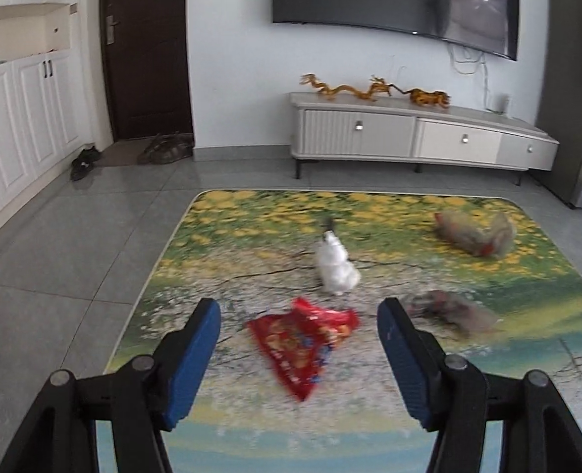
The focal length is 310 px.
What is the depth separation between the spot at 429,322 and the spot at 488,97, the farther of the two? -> 1.28 meters
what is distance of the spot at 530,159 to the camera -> 1.50 meters
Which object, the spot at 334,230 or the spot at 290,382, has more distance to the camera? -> The spot at 334,230
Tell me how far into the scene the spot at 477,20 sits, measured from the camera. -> 1.21 meters
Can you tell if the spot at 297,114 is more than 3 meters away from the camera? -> No
